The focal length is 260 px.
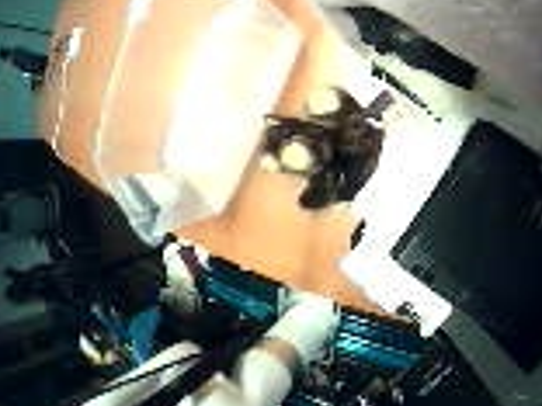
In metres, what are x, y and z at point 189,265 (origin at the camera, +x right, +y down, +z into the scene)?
(-0.426, 0.328, 1.351)

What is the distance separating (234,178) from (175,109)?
0.855 feet

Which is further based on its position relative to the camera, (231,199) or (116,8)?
(116,8)

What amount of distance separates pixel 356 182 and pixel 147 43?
481mm

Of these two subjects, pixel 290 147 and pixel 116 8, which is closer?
pixel 290 147

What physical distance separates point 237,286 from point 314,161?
456 mm

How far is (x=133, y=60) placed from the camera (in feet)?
1.486

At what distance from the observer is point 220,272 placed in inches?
26.43

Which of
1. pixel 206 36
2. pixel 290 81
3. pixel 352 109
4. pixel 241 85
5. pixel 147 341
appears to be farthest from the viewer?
pixel 147 341

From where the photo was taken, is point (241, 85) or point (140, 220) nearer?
point (241, 85)

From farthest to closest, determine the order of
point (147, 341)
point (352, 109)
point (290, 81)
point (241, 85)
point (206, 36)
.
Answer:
point (147, 341) > point (206, 36) > point (290, 81) > point (241, 85) > point (352, 109)

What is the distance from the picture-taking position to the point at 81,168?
1075 millimetres

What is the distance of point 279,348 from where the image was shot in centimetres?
40.4

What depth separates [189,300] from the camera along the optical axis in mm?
1361

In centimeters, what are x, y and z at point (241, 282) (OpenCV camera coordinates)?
(-7.5, 19.5, 63.8)

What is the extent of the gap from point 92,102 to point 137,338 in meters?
0.902

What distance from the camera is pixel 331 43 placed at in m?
0.374

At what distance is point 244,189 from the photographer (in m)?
0.529

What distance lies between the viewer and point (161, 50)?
47.7 centimetres

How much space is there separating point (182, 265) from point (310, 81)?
4.080 ft

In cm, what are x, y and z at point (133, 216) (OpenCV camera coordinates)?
(-25.7, 3.1, 47.1)

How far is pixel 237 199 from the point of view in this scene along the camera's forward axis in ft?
1.788

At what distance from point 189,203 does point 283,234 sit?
17.9cm
